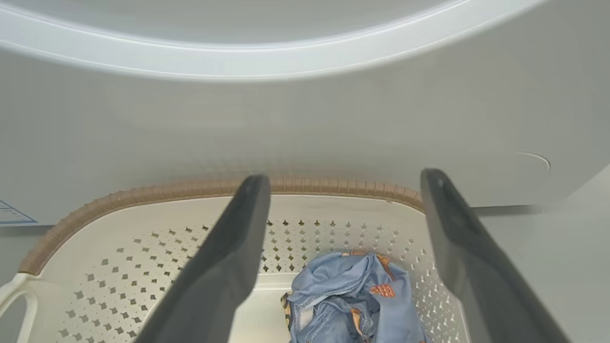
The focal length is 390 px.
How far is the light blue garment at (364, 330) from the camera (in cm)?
29.4
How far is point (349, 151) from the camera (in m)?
0.283
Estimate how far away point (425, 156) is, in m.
0.303
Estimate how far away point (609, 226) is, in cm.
48.3
